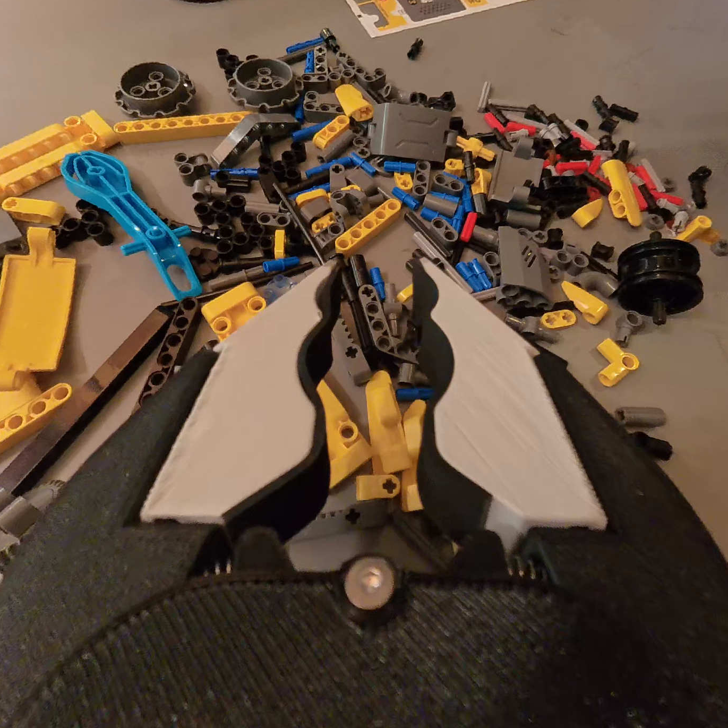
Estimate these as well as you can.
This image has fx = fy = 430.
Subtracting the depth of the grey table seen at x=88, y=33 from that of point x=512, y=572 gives -6.7 inches.
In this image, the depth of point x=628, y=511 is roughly 2.6 inches.
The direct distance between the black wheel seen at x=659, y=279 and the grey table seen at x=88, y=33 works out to 13.2 inches.
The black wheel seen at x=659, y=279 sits 6.5 inches from the camera.
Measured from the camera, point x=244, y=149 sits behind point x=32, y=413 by 1.7 inches.
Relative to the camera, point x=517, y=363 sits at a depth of 3.6 inches.
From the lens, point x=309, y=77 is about 8.8 inches away.
